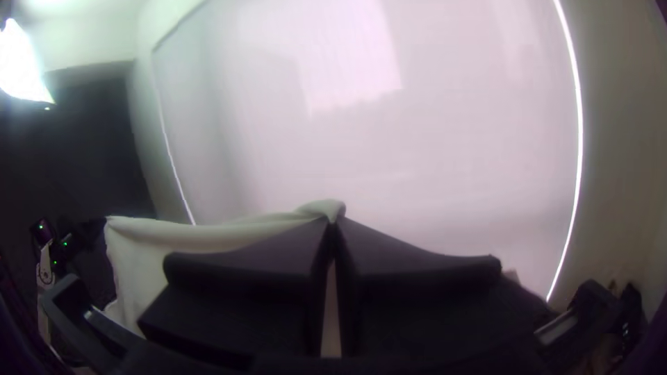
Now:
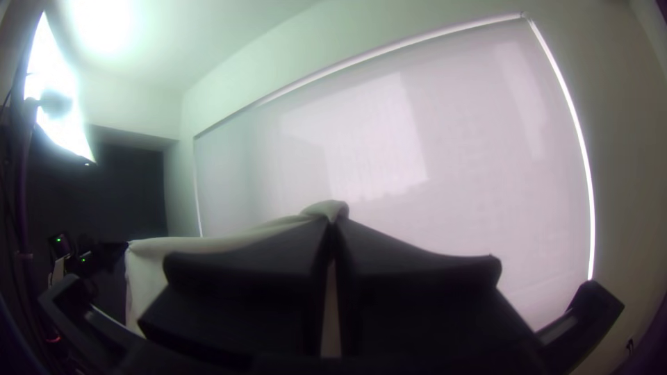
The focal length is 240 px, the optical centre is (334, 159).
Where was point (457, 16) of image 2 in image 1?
out of view
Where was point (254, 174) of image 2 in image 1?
[214, 70]
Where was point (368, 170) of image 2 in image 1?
[332, 46]
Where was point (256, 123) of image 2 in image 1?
[214, 20]
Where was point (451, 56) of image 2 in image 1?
out of view
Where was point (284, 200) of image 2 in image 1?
[245, 90]
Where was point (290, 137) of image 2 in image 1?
[248, 25]
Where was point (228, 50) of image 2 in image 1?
out of view
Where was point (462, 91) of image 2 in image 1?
out of view
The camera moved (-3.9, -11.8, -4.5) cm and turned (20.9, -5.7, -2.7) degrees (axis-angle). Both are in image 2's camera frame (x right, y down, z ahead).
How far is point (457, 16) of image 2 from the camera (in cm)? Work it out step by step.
In image 1: out of view, so can't triangulate
Depth by eye ≈ 66.5 cm
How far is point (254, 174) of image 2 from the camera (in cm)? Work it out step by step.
In image 1: (214, 70)
Lens distortion: too large to triangulate
Depth by eye ≈ 100.5 cm
